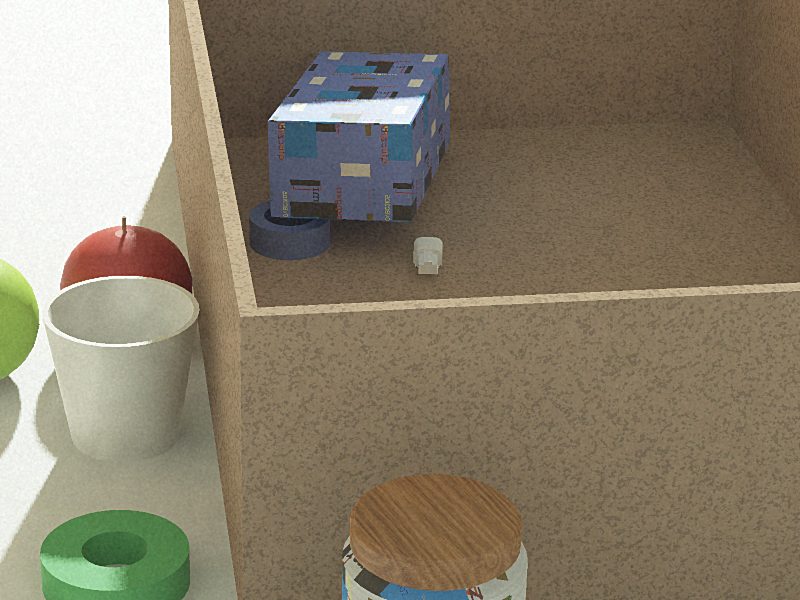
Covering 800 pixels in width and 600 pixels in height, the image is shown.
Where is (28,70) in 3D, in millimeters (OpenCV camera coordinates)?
(-273, -169, 1752)

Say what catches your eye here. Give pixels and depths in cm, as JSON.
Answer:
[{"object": "box", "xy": [360, 137], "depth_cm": 144.2}]

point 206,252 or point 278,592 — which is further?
point 206,252

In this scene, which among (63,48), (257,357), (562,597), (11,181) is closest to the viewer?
(257,357)

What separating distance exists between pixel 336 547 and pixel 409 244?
0.42 metres

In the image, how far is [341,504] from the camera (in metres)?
1.09

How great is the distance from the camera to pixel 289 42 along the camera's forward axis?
1613mm

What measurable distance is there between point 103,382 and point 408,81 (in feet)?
1.27

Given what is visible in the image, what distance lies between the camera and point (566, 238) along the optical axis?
150.5 centimetres

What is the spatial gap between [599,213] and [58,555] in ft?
1.73

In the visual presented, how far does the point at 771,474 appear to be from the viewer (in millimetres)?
1112

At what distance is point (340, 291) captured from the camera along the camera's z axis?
4.699ft

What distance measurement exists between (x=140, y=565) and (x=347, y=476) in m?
0.12

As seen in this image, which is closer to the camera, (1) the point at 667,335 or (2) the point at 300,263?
(1) the point at 667,335

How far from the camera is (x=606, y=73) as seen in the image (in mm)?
1656

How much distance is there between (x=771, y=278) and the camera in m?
1.46

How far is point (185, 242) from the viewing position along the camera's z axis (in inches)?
58.88

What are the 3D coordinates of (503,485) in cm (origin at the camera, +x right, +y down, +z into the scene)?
(4.8, 8.5, 109.4)
